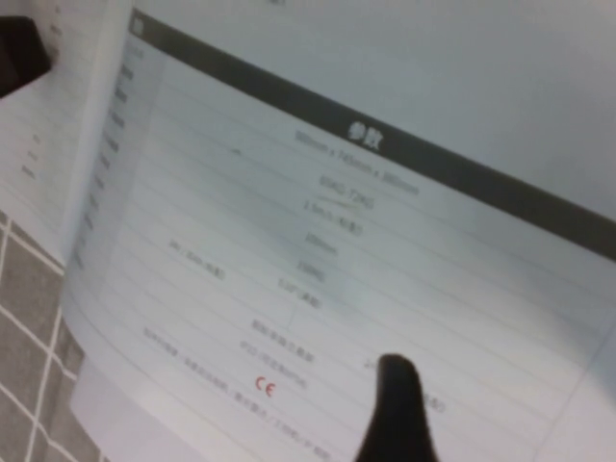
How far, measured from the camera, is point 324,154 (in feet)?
0.537

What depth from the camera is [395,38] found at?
15.0 centimetres

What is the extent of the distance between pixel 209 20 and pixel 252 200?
0.057 m

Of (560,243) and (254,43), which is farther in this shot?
(254,43)

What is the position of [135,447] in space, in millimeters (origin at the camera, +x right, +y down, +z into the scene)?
(-63, 75, 216)

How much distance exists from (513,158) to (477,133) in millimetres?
11

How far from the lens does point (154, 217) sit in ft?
0.656

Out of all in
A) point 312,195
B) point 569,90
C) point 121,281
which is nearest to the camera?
point 569,90

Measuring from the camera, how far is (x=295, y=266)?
173 mm

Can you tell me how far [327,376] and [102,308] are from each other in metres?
0.097

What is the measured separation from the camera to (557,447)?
14.3 cm

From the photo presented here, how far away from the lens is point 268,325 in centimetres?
17.9

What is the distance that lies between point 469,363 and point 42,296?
0.203 meters

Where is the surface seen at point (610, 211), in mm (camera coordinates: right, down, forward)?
(68, -7, 131)

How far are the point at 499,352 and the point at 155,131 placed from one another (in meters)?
0.129

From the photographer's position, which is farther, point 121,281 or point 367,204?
point 121,281

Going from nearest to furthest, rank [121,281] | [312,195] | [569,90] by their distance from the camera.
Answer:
[569,90] → [312,195] → [121,281]

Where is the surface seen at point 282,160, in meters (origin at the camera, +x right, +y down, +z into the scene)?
(-0.007, -0.024, 0.171)

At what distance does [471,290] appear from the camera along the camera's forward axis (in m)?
0.150

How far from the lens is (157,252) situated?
0.201 m

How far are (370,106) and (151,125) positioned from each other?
8.1 cm

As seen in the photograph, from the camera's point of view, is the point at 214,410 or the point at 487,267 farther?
the point at 214,410

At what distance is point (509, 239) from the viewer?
0.469 ft
